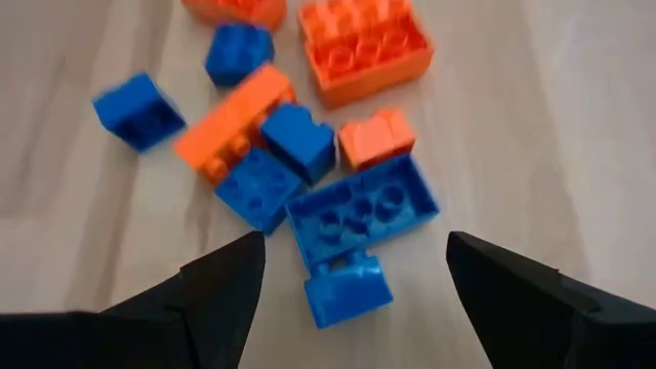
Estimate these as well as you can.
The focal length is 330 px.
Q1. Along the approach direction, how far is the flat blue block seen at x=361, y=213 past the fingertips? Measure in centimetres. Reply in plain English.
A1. Depth-wise, along the approach, the flat blue block seen at x=361, y=213 lies in front of the fingers by 4.2 cm.

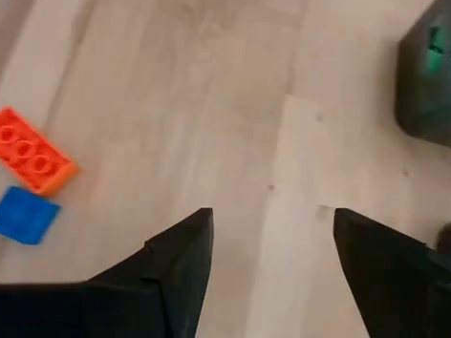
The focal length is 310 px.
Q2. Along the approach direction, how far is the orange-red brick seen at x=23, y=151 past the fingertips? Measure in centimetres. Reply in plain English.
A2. Depth-wise, along the approach, the orange-red brick seen at x=23, y=151 lies in front of the fingers by 11.8 cm.

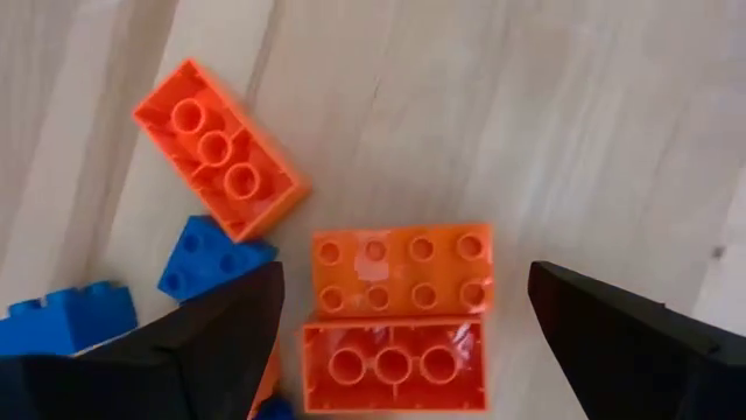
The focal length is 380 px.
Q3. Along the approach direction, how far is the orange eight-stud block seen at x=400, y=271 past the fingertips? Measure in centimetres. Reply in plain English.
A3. Depth-wise, along the approach, the orange eight-stud block seen at x=400, y=271 lies in front of the fingers by 1.8 cm.

